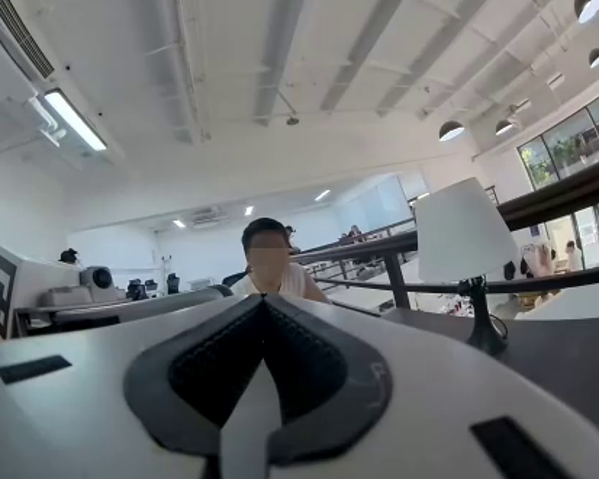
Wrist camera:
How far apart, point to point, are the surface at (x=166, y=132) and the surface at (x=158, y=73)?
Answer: approx. 1.28m
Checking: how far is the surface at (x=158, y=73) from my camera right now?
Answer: approx. 1.82m
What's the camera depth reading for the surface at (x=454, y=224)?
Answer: approx. 0.36m
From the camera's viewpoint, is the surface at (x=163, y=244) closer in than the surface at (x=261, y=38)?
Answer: no
